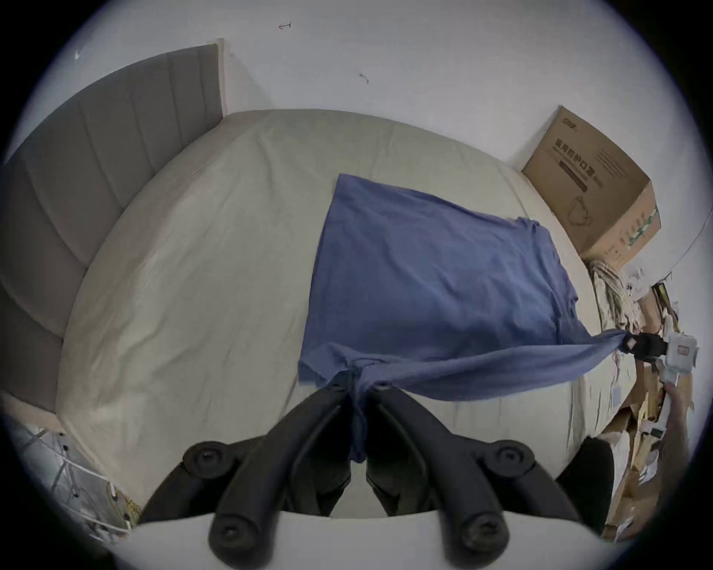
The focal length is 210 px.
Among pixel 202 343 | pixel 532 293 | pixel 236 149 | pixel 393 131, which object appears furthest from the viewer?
pixel 393 131

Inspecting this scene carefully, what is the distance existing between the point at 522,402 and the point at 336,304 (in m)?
0.311

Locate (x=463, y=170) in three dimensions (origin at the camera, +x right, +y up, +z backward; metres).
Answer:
(0.336, 0.360, -0.546)

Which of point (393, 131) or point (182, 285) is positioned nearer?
point (182, 285)

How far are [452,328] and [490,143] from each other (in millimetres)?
1027

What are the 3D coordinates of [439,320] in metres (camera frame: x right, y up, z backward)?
(0.110, -0.047, -0.264)

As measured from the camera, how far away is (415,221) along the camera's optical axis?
1.174 feet

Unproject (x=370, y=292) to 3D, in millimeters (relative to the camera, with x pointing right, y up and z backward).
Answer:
(18, -10, -269)

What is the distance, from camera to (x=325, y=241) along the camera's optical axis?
0.297 m

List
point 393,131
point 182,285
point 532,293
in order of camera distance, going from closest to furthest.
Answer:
1. point 182,285
2. point 532,293
3. point 393,131

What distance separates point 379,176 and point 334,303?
31.4 cm

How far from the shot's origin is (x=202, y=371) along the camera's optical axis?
182 mm

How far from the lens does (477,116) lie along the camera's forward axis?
63.9 centimetres

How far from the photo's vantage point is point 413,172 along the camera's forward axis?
1.495 feet

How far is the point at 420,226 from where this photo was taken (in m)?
0.352

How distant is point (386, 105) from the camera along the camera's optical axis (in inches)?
25.92

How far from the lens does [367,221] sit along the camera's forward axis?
1.095 ft

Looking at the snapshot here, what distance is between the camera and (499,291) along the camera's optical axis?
1.027 feet

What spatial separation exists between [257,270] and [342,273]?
0.113 meters

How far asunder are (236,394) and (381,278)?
227 millimetres

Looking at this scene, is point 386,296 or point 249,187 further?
point 249,187

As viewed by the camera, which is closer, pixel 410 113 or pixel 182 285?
pixel 182 285

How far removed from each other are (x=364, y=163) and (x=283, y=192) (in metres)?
0.211
